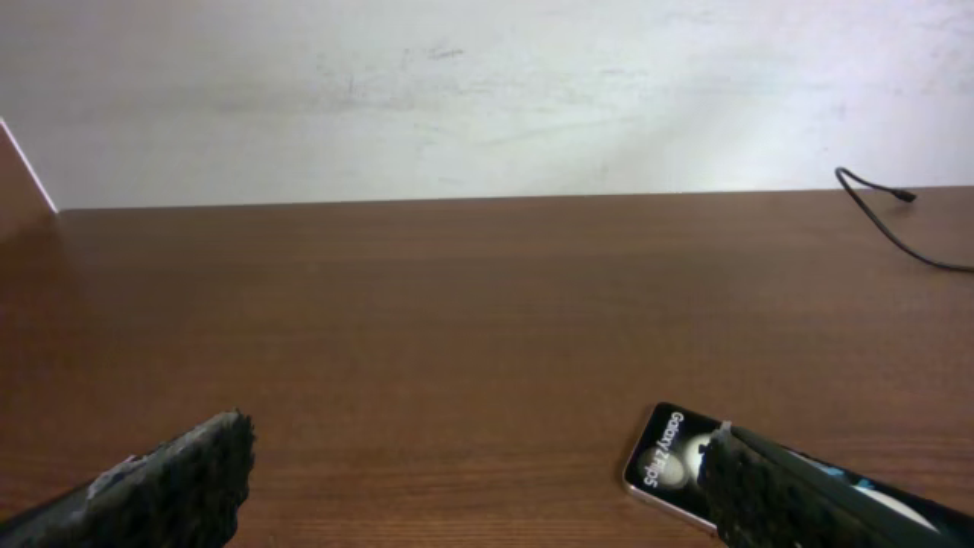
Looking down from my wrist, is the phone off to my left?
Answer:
No.
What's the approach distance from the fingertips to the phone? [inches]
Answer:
4.9 inches.
